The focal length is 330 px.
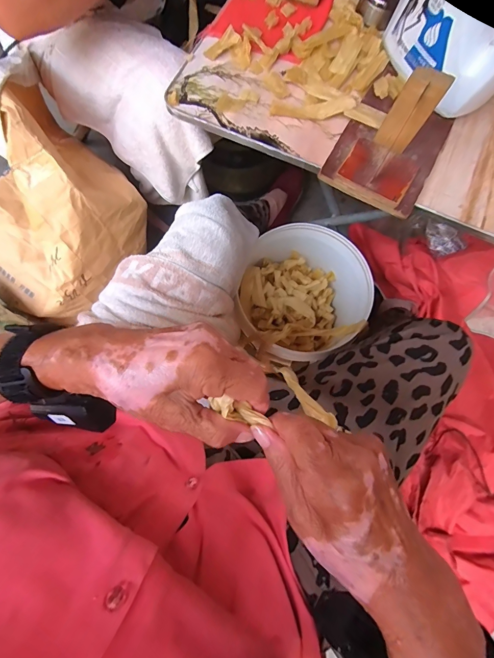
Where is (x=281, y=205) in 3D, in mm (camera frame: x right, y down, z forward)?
(84, -324, 845)

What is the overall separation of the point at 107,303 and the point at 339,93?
41.5 cm

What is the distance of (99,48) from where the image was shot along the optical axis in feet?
1.69

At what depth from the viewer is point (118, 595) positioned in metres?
0.21

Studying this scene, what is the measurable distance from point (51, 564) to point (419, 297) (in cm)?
84.2

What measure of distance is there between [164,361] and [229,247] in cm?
32.0

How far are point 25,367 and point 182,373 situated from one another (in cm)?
11.1

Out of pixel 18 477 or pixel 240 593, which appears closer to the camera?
pixel 18 477

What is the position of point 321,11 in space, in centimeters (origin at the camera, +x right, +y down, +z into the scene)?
(11.1, -48.2, 47.5)

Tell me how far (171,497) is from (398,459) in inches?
9.63

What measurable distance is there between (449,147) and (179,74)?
38.4 centimetres

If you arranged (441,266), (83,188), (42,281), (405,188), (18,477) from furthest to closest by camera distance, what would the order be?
(441,266)
(42,281)
(83,188)
(405,188)
(18,477)

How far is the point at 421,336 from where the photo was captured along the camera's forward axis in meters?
0.43

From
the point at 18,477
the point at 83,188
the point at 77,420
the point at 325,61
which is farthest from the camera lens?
the point at 83,188

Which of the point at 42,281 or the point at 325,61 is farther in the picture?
the point at 42,281

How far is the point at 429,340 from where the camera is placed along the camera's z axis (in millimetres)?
425

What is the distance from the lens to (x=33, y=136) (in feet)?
1.51

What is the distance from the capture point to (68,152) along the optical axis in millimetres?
613

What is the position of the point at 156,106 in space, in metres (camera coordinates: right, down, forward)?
(-0.148, -0.361, 0.499)

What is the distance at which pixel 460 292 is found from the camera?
88.9 cm

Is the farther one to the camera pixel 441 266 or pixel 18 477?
pixel 441 266

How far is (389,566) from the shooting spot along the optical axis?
19.1cm

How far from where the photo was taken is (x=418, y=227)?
901 millimetres
